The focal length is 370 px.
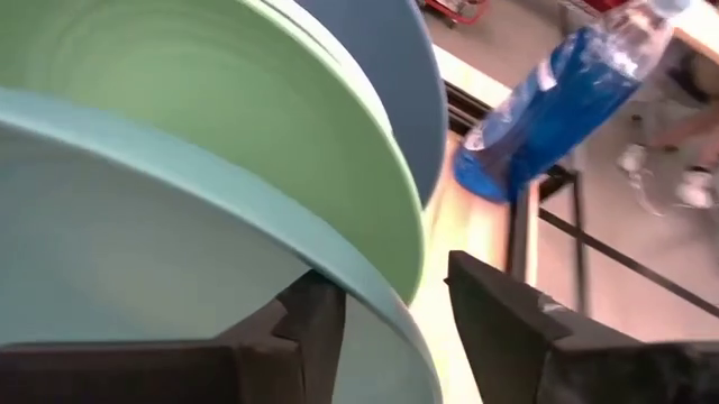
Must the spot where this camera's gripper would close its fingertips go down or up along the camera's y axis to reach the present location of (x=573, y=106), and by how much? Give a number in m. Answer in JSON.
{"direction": "up", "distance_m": 0.115}

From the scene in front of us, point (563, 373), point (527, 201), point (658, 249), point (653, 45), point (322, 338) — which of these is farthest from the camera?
point (658, 249)

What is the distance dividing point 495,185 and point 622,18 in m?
0.213

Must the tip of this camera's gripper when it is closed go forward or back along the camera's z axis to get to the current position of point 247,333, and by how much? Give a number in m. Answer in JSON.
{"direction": "back", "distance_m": 0.050}

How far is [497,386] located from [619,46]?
371mm

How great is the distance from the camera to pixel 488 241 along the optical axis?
0.452 m

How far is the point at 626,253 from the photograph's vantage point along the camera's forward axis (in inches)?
76.80

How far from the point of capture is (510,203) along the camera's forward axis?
0.500 metres

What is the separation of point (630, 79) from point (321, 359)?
386 mm

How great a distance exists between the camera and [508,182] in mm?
453

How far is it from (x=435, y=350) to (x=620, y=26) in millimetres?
346

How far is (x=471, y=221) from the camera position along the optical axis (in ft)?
1.508

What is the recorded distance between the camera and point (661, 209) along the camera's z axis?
7.588 feet

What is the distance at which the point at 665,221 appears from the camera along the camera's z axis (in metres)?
2.260

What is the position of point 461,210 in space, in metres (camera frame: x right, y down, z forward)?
(0.127, 0.008, 0.462)

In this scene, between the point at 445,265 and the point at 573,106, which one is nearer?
the point at 573,106

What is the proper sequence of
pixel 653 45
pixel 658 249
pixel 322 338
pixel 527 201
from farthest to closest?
1. pixel 658 249
2. pixel 527 201
3. pixel 653 45
4. pixel 322 338

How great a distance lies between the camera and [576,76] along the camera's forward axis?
1.129 feet

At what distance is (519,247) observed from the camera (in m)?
0.454

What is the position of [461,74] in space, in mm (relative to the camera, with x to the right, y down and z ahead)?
(173, -225, 626)

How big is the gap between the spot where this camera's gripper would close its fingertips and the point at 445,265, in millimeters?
316

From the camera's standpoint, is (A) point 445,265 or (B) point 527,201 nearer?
(A) point 445,265

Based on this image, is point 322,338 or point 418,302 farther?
point 418,302

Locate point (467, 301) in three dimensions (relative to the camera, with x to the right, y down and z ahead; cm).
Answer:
(2.6, 2.4, 8.8)

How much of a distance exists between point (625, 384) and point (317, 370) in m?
0.049

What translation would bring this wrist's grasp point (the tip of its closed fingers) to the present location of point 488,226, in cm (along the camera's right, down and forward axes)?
(15.3, 1.0, 35.7)

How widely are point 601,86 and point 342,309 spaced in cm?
36.1
